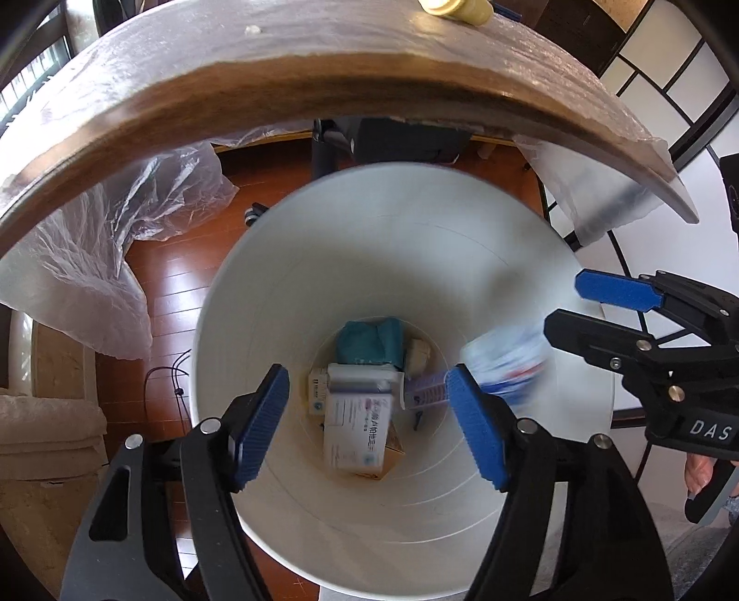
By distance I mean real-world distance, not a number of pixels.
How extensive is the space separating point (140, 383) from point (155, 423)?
5.74 inches

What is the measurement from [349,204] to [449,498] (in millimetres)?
251

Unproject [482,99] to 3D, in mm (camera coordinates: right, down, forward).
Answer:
(34, -60, 63)

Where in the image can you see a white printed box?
[358,427]

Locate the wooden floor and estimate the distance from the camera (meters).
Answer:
(170, 287), 0.840 meters

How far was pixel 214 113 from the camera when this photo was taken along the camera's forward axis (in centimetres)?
4.9

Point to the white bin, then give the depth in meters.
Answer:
(530, 258), 0.197 meters

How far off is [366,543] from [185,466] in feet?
0.498

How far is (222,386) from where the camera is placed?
136 millimetres

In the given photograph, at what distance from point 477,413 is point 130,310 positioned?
477 millimetres

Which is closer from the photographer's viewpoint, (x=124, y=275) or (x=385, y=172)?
(x=385, y=172)

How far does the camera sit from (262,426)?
8.4 centimetres

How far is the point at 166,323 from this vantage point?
0.803 meters

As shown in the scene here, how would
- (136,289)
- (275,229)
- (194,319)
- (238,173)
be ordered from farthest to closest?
(238,173)
(194,319)
(136,289)
(275,229)

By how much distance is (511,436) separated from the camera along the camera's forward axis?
7.1cm

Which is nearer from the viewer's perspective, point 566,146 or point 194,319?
point 566,146

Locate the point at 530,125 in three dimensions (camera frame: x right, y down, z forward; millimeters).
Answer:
(57, -62, 73)

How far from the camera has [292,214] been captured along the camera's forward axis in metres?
0.163

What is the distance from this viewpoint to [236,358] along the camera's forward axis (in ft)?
0.501

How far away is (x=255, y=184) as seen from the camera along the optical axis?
97.6cm
